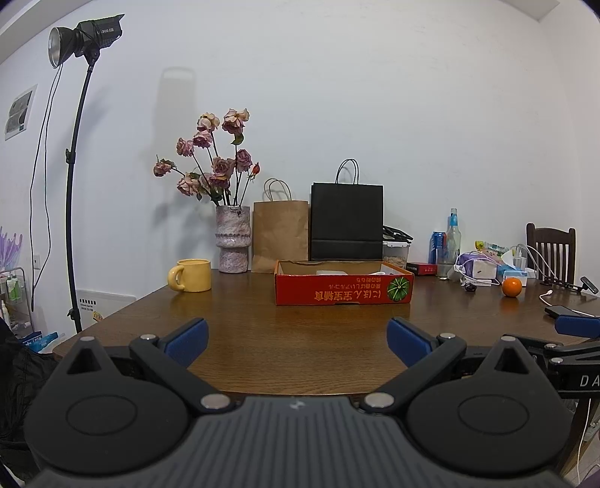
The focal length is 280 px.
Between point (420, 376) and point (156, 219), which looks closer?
point (420, 376)

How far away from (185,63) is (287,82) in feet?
1.659

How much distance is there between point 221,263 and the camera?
998mm

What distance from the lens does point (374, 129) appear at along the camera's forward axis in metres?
1.033

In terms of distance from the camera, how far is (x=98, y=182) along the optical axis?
1.066 metres

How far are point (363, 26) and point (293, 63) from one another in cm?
41.4

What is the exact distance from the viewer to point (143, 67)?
1.008 metres

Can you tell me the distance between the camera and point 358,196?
957mm

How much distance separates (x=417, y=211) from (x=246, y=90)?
2.856 ft

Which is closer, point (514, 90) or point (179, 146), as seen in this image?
point (179, 146)

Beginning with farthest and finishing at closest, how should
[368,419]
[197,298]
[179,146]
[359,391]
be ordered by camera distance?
1. [179,146]
2. [197,298]
3. [359,391]
4. [368,419]

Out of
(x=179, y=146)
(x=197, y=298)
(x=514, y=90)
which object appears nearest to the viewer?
(x=197, y=298)

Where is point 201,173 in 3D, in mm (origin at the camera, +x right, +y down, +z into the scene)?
(-362, -286, 974)

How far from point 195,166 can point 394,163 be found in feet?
2.644

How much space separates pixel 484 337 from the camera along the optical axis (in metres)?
0.402

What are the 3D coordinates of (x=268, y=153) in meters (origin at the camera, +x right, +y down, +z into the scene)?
(-0.119, -0.378, 1.050)

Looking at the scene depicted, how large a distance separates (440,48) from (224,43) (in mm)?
1042

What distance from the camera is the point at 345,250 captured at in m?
0.970

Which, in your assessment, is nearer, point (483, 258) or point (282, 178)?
point (483, 258)

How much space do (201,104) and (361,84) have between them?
686mm

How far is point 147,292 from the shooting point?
3.653 ft

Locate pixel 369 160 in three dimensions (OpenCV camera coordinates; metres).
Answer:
(0.279, -0.357, 1.046)

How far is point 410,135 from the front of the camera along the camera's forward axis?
103.2 cm
